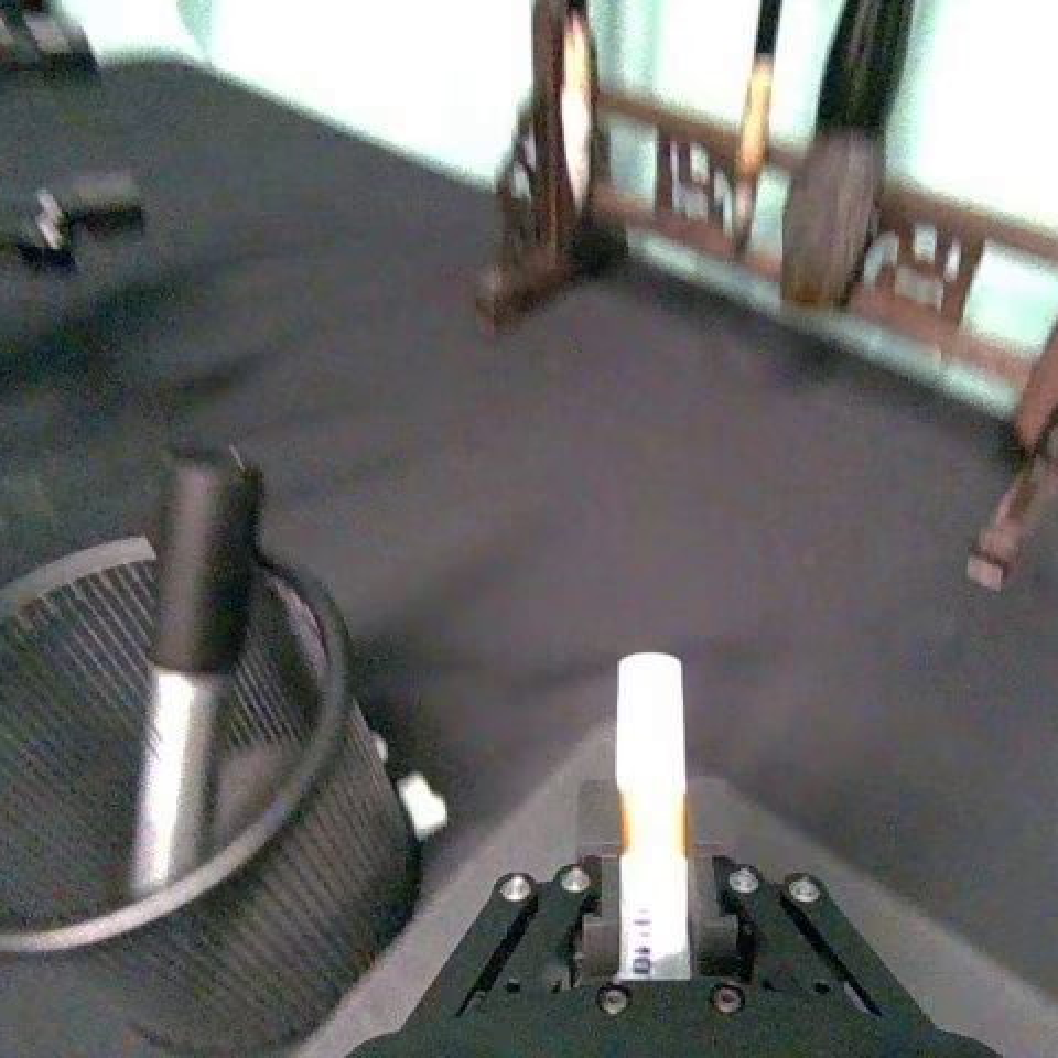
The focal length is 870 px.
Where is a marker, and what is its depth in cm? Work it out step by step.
Location: (649, 770)
Edge pixels: (620, 817), (686, 816)
Span in the image = √((686 - 620)² + (817 - 816)²) = 66 px
True span ≈ 1.1 cm
Distance = focal length · true span / span in the image = 870 · 1.1 / 66 = 14.5 cm
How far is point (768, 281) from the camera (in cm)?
35.4
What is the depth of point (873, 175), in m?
0.286
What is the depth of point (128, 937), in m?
0.140
